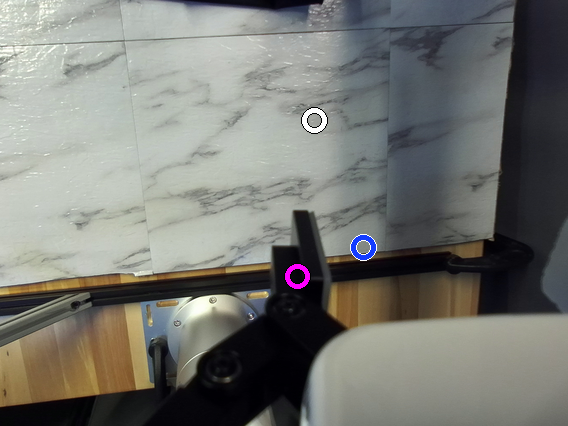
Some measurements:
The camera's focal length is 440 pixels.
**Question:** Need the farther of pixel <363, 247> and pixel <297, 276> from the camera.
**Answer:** pixel <363, 247>

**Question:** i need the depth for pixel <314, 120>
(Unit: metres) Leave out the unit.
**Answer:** 0.536

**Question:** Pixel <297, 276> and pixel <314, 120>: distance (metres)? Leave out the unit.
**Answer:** 0.436

